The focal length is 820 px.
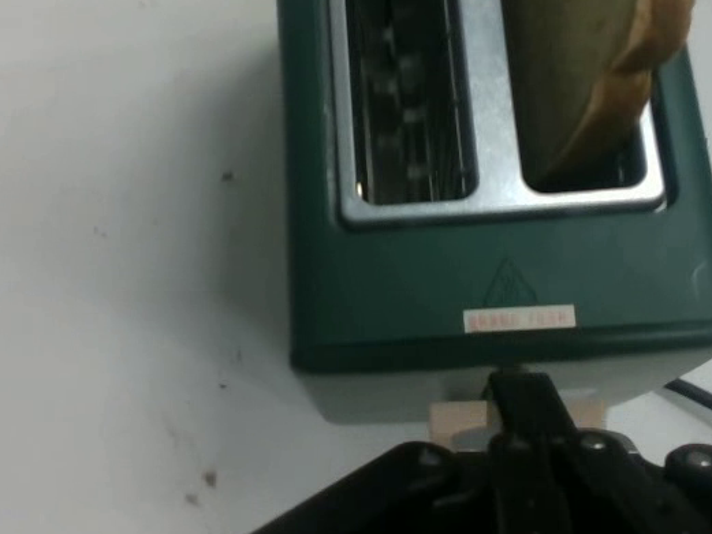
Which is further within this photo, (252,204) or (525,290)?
(252,204)

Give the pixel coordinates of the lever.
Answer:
(457, 418)

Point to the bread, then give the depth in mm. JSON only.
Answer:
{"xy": [601, 37], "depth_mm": 221}

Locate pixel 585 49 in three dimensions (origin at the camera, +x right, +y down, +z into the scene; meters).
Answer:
(0.064, -0.061, 0.230)

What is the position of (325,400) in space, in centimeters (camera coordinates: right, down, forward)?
(-1.1, 4.8, 29.4)

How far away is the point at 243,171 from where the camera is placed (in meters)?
0.418

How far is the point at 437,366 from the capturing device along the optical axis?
234 millimetres

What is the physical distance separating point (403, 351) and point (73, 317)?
0.225 m

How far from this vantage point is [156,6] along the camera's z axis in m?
0.446

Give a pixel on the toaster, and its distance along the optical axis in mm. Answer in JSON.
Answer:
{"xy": [492, 283], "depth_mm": 232}

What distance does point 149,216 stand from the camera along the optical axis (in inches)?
16.32

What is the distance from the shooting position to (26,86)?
1.434ft

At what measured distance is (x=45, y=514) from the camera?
1.240 feet

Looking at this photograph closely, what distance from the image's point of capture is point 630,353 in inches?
9.08

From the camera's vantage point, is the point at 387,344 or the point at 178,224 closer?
the point at 387,344

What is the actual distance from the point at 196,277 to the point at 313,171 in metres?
0.176

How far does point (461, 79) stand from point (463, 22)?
19 millimetres

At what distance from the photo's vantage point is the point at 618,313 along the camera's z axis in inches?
8.95

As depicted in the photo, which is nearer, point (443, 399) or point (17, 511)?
point (443, 399)

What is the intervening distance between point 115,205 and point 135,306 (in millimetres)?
54
